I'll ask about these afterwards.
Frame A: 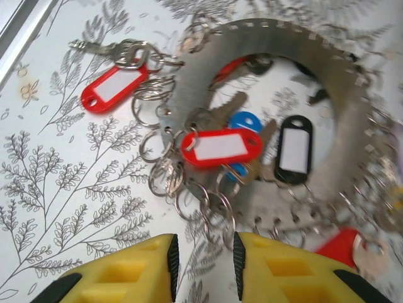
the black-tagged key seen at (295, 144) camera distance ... 156 millimetres
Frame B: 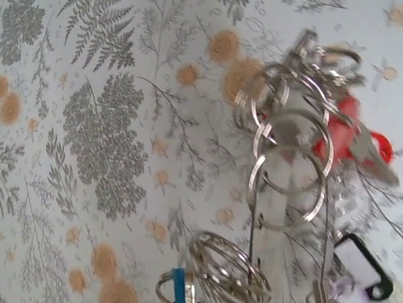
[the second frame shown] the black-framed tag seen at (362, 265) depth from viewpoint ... 231 millimetres
